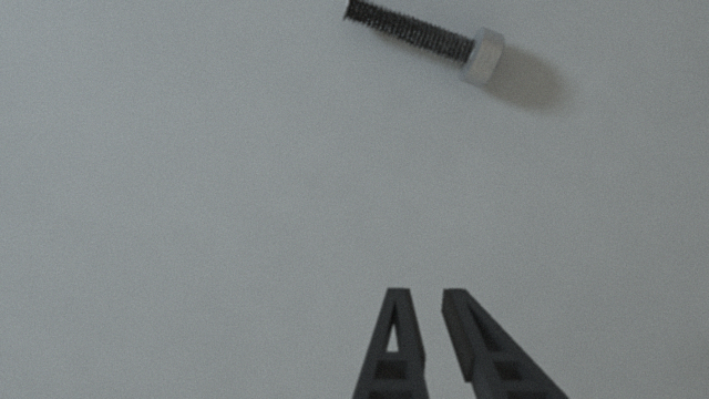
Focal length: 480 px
In the wrist camera view, aligning the jaws with the bolt at x=435, y=40 takes a move of 15 millimeters right and 66 millimeters up.
Relative to where the gripper currently aims, the surface at x=465, y=170 lies 34 millimeters right and 8 millimeters up.
The axial distance from the jaws to the bolt at x=435, y=40 is 87 millimeters.
The distance from the fingertips to the surface at x=557, y=313 is 145 millimeters.
For the TCP to aim directly at the surface at x=171, y=65, the required in-plane correction is 100 millimeters left and 55 millimeters up.
In the gripper's forward direction, the gap from the tips to the surface at x=171, y=65 measures 106 millimeters.
The approach depth from the fingertips to the surface at x=465, y=170 is about 100 millimeters.
